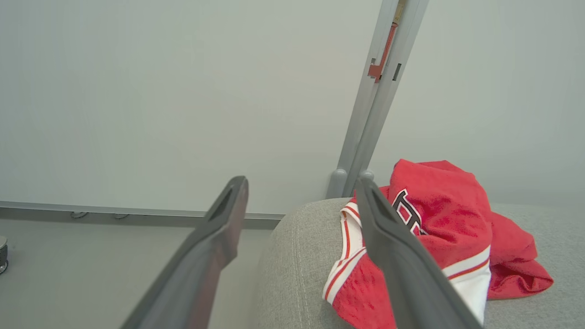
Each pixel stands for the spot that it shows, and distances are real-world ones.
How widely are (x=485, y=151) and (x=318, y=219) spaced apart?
0.584m

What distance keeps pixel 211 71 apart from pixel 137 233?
48.1cm

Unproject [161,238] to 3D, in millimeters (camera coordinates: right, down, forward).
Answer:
(-343, 195, 704)

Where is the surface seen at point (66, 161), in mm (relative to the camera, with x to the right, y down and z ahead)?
(-505, -7, 586)

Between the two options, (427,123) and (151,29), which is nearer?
(151,29)

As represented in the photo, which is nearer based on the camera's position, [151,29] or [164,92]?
[151,29]

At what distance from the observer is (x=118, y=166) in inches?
23.99

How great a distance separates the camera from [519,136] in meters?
0.678

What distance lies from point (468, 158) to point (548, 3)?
1.198 feet

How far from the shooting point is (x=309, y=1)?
47.6 centimetres

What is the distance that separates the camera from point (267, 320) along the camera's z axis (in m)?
0.294

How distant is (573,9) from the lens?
20.31 inches

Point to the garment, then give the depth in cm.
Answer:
(436, 223), 25.8 cm

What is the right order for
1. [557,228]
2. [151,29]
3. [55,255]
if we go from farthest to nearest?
[55,255] → [151,29] → [557,228]

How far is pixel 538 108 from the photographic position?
2.090ft

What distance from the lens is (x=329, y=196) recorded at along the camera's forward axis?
28.02 inches

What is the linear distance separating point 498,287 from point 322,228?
19.1cm

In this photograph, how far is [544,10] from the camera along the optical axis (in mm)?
514

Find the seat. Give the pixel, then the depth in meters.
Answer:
(557,296), 0.270 meters
